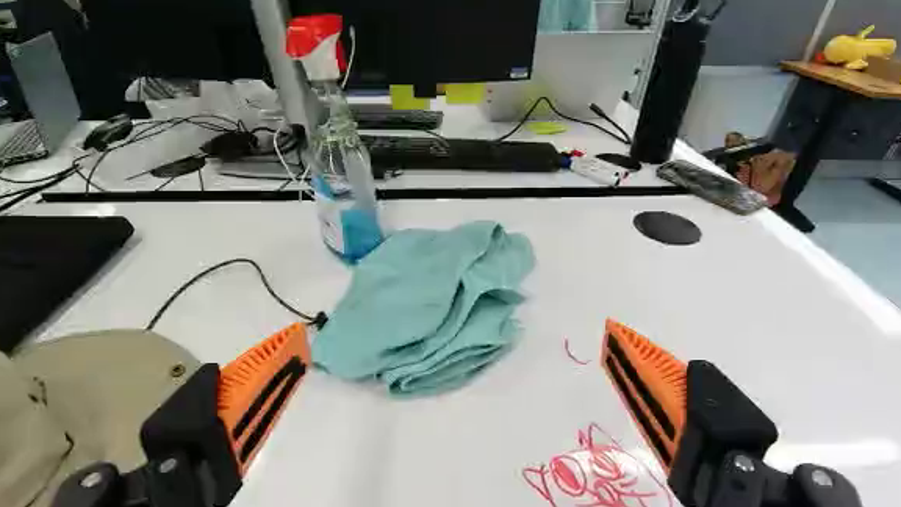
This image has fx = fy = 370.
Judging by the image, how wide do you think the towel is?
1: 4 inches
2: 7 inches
2: 7 inches
